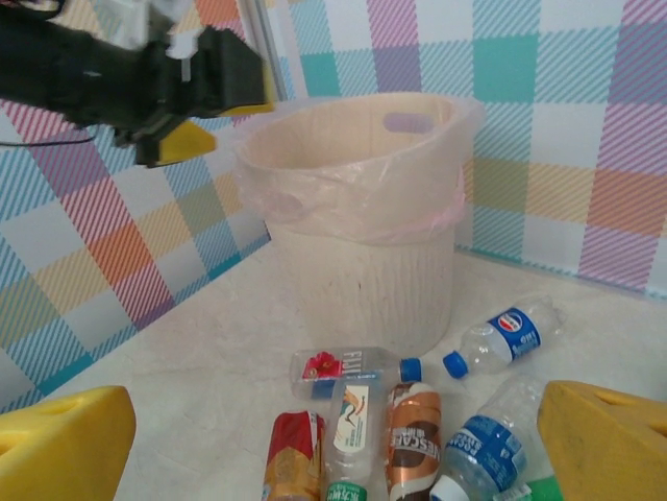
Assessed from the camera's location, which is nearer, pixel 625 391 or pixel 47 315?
pixel 625 391

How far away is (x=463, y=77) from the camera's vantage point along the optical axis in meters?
0.61

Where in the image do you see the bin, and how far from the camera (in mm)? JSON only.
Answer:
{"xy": [360, 261], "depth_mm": 439}

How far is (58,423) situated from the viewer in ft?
0.24

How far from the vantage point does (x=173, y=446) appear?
0.51m

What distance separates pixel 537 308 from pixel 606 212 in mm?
196

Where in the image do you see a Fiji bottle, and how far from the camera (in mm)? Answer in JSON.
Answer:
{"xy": [354, 365], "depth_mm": 494}

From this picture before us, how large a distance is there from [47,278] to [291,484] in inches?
20.40

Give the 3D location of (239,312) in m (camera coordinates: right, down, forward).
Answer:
(-0.155, 0.105, 0.711)

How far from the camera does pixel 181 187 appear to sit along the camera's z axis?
2.555 feet

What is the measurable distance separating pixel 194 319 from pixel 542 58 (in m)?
0.66

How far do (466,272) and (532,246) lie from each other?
0.383 ft

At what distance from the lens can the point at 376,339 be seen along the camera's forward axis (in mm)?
515

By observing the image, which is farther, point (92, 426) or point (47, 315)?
point (47, 315)

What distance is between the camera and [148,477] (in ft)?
1.58

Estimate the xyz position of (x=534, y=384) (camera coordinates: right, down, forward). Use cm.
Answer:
(21.4, 13.8, 42.3)

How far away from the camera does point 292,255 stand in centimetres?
47.6

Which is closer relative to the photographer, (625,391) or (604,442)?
(604,442)

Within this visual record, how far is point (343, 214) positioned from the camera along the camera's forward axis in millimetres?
400
